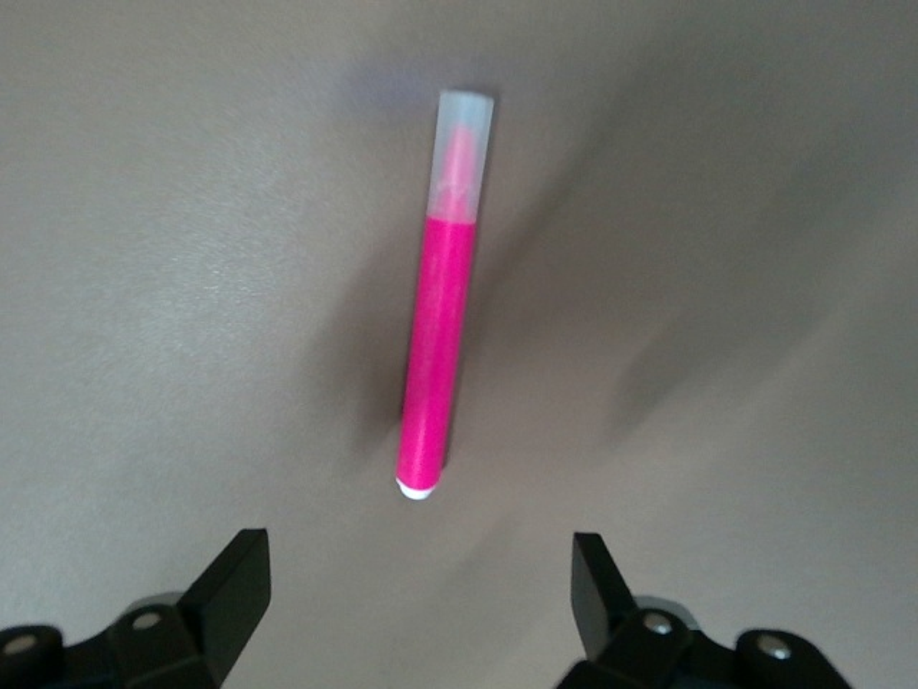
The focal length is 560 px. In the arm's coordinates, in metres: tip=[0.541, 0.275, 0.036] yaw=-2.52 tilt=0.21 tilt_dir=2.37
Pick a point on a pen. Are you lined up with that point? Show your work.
Pen: pixel (438, 346)
Where the gripper would land: (427, 490)
Gap right in the picture: about 0.005 m
Gap up in the picture: about 0.053 m
Picture right, in the arm's axes = (cos(yaw), sin(yaw)) = (cos(-2.52), sin(-2.52)) = (-0.813, -0.582)
Picture up, in the arm's axes = (-sin(yaw), cos(yaw)) = (0.582, -0.813)
Move = gap right * picture right + gap up * picture up = 0.005 * (-0.813, -0.582) + 0.053 * (0.582, -0.813) = (0.027, -0.046) m
Goal = tip + move = (0.541, 0.275) + (0.027, -0.046) = (0.568, 0.229) m
Distance to move = sqrt(0.027^2 + (-0.046)^2) = 0.053 m
Lined up (within 0.02 m)? 0.053 >= 0.02, so no
